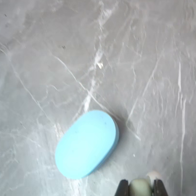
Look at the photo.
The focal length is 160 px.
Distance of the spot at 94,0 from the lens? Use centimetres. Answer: 22.3 centimetres
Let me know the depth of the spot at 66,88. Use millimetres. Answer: 197 millimetres
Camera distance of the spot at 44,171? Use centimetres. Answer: 17.9 centimetres
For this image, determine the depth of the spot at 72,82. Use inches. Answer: 7.8 inches
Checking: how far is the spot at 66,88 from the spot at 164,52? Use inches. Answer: 4.6 inches
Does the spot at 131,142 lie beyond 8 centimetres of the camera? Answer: yes
